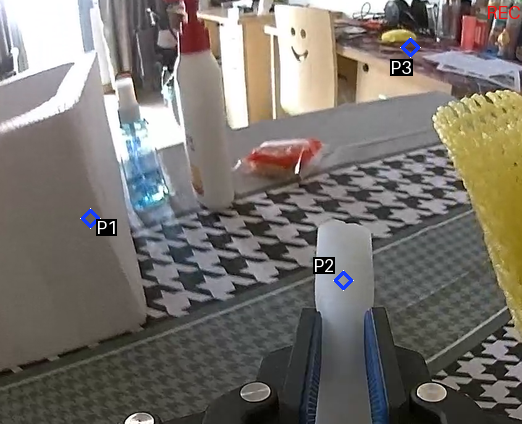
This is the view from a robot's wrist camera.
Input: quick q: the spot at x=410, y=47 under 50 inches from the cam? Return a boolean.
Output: true
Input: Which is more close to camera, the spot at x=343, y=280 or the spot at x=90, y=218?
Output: the spot at x=343, y=280
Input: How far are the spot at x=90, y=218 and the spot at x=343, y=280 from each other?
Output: around 5.5 inches
